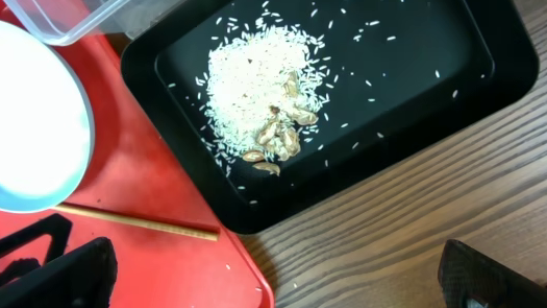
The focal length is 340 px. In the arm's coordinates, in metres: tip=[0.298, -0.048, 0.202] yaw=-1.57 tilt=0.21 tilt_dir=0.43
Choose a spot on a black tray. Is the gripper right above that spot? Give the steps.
Black tray: pixel (454, 25)
Going straight down, the gripper lands at: (299, 116)
Offset right in the image ≈ 0.121 m
Offset up in the image ≈ 0.075 m
Image right, in the arm's axes = (cos(yaw), sin(yaw)) = (cos(-1.57), sin(-1.57)) = (0.001, -1.000)
Image up, in the arm's axes = (-sin(yaw), cos(yaw)) = (1.000, 0.001)
Move = offset right × image right + offset up × image up = 0.121 × (0.001, -1.000) + 0.075 × (1.000, 0.001) = (0.075, -0.121) m
Goal = tip + move = (0.298, -0.048) + (0.075, -0.121) = (0.373, -0.169) m
Length of the move = √(0.075² + (-0.121)²) = 0.142 m
Lined up (within 0.02 m)? 0.142 ≥ 0.02, so no
